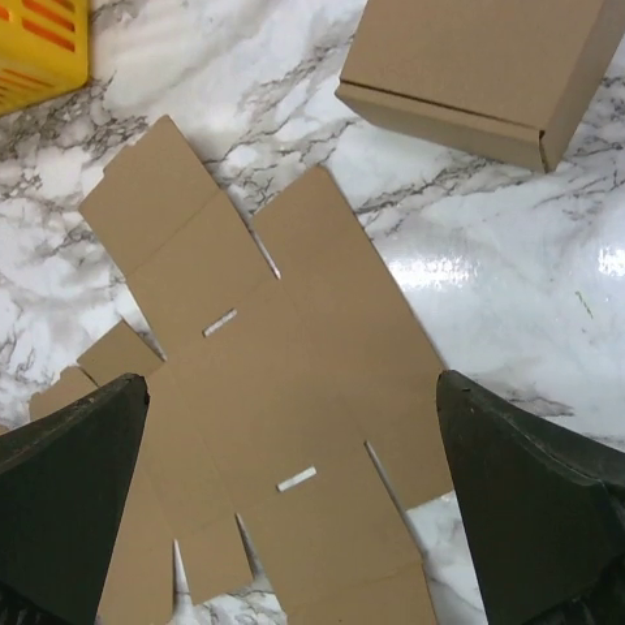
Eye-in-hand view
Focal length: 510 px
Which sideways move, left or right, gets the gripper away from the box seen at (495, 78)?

left

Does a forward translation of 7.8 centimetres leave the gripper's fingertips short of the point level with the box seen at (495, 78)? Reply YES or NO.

YES

